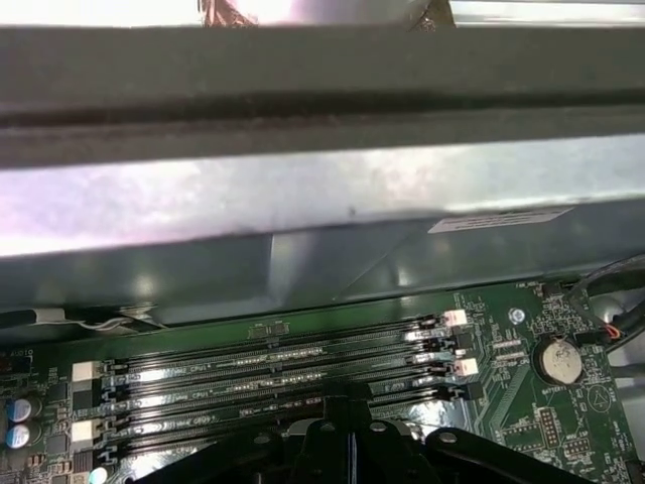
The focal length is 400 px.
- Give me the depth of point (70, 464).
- approx. 15.1 cm
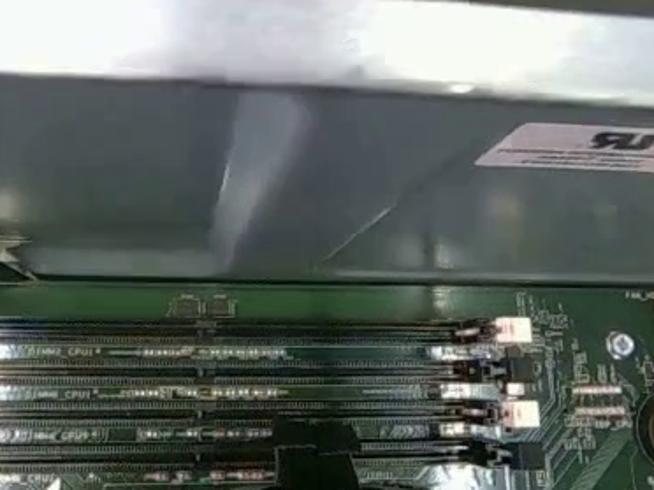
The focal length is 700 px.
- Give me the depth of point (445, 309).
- approx. 19.9 cm
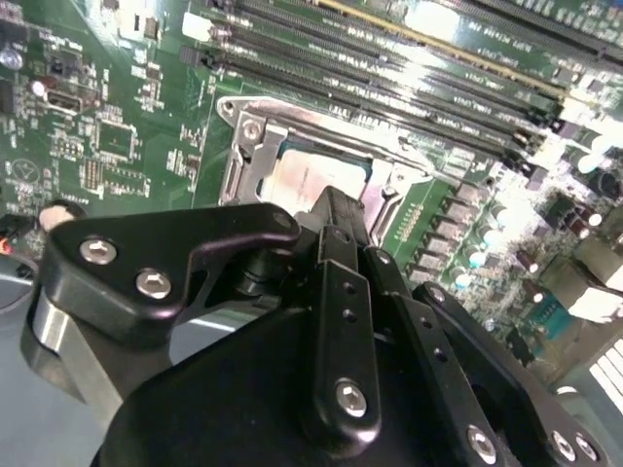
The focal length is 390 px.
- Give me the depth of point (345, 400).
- approx. 6.4 cm
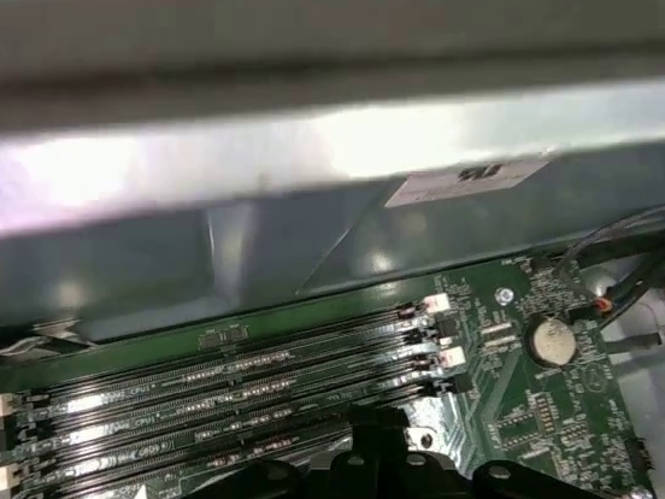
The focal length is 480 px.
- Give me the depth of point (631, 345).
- approx. 23.4 cm
